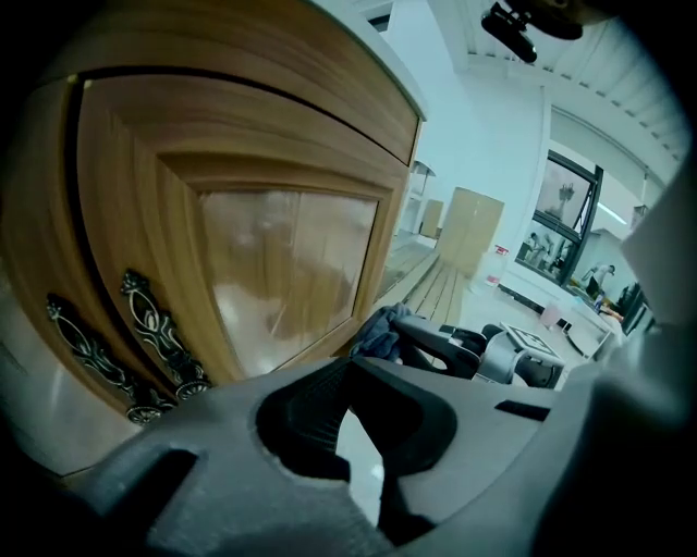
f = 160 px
the cloth near (x=379, y=330) or the spot at (x=214, y=383) nearer camera: The spot at (x=214, y=383)
the spot at (x=330, y=334) depth value: 229mm
the spot at (x=492, y=205) vs the glossy inset panel near (x=285, y=272) farther: The spot at (x=492, y=205)
the spot at (x=420, y=232) depth value: 2006mm
the spot at (x=436, y=229)/the spot at (x=204, y=257) farther from lens: The spot at (x=436, y=229)
spatial distance the glossy inset panel near (x=285, y=272) to the cloth near (x=379, y=330): 136mm
distance camera to the spot at (x=354, y=132): 100mm
